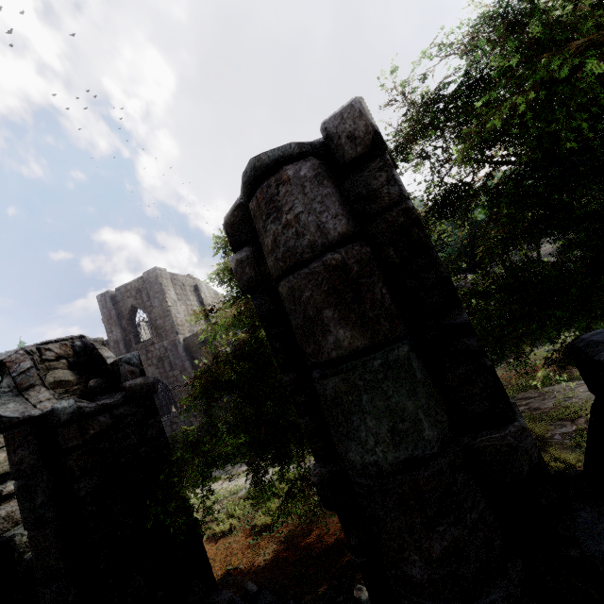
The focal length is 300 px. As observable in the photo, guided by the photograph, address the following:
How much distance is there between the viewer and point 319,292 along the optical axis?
1714 mm

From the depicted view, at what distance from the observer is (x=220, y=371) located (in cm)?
514

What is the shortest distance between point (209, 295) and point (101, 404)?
26.9 metres

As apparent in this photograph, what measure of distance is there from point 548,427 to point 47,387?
442 inches

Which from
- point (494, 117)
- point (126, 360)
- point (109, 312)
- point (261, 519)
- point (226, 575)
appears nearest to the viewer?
point (494, 117)

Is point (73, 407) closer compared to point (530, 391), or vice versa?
point (73, 407)

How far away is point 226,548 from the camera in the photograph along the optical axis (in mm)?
8586

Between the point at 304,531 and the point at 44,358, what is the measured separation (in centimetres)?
738

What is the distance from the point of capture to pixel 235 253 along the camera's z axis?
7.70 feet

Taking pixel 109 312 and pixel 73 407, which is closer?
pixel 73 407

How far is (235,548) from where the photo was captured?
331 inches

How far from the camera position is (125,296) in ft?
79.1

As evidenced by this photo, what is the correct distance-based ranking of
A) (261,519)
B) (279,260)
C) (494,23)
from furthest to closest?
(261,519)
(494,23)
(279,260)

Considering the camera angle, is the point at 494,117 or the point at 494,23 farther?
the point at 494,23

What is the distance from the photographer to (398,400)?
5.19ft

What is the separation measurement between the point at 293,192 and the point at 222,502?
527 inches

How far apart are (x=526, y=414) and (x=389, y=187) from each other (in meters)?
10.7

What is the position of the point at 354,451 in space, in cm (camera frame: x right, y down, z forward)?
(29, 83, 167)

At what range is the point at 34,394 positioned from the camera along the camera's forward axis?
4.17 meters

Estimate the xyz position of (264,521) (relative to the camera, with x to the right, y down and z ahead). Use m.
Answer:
(-1.09, 6.39, 8.80)

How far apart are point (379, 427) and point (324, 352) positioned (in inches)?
19.0

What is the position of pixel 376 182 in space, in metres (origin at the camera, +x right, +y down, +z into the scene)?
(0.45, -0.73, 1.84)

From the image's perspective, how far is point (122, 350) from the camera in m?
23.5
